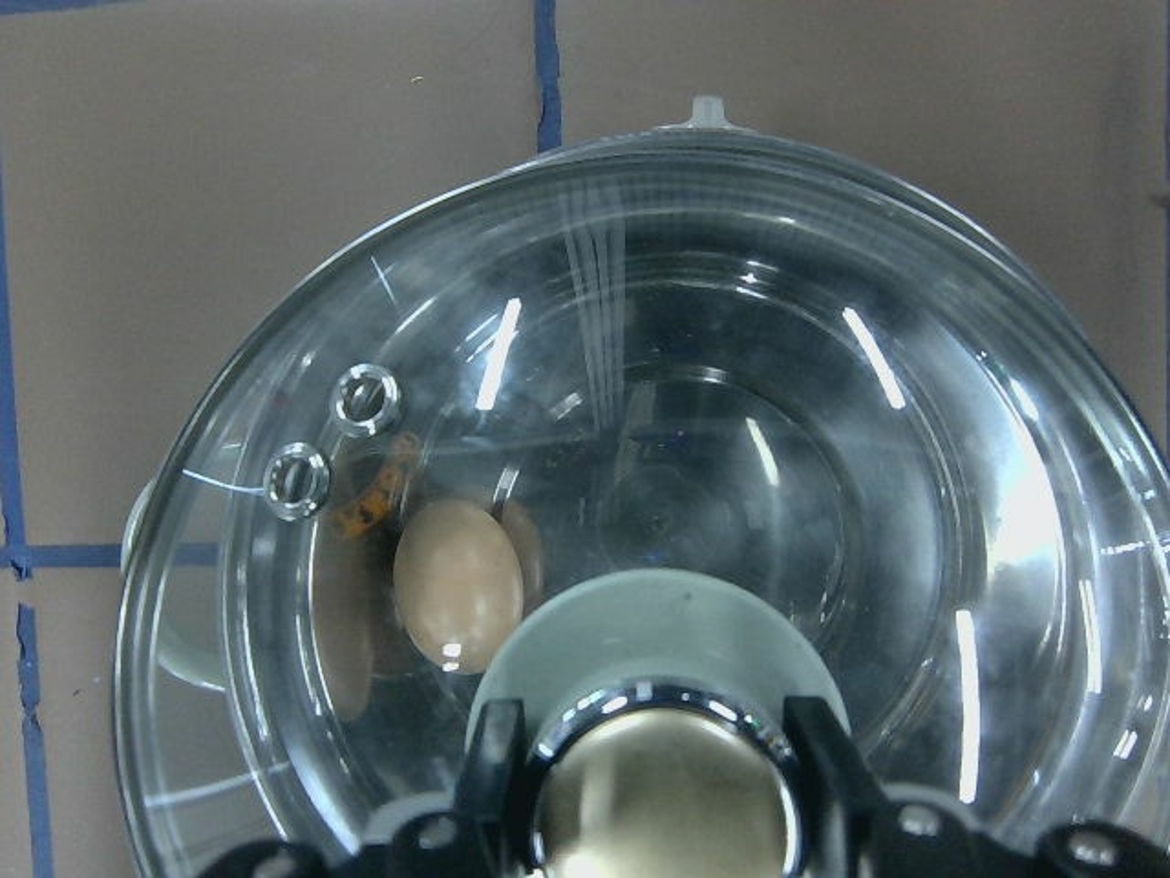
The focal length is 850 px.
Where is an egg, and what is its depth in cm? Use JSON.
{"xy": [457, 566], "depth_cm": 27.7}
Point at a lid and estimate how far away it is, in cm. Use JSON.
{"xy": [724, 355], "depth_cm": 28.6}
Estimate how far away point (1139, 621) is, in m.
0.199
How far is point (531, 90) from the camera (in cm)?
34.3
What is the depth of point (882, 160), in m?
0.331
